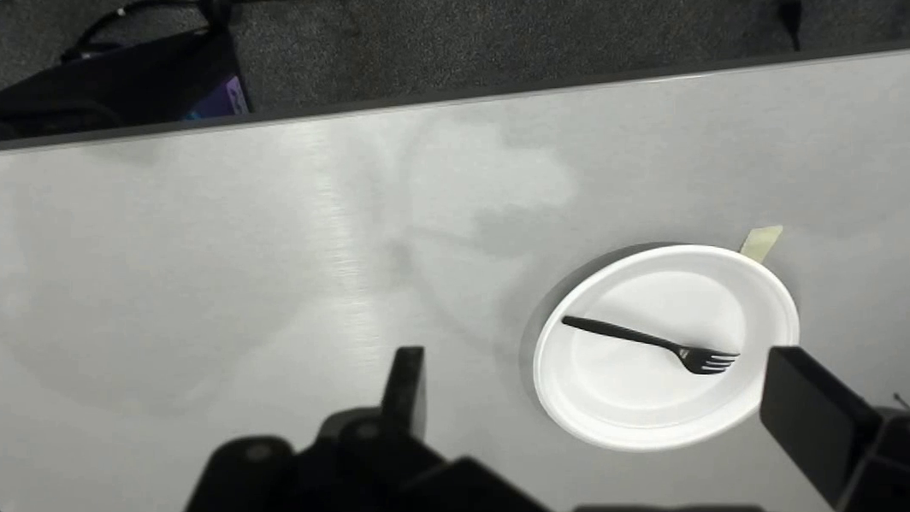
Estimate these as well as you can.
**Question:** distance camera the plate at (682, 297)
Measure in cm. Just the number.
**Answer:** 53.0

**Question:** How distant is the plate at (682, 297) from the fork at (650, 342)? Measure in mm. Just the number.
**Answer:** 47

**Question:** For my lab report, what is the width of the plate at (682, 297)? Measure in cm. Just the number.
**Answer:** 22.5

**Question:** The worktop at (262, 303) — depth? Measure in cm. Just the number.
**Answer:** 53.4

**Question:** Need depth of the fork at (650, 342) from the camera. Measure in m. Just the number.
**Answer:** 0.539

